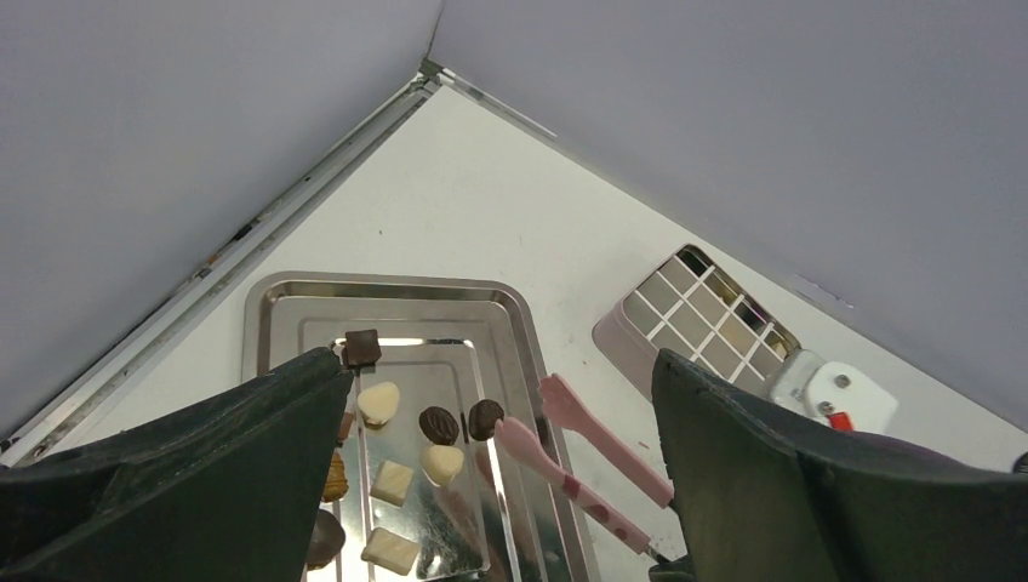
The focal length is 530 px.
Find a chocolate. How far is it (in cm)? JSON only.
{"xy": [437, 423], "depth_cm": 42.8}
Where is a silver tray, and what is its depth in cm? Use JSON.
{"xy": [493, 532], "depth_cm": 40.7}
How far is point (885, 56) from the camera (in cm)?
55.2
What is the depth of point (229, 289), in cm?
44.5
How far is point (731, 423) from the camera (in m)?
0.093
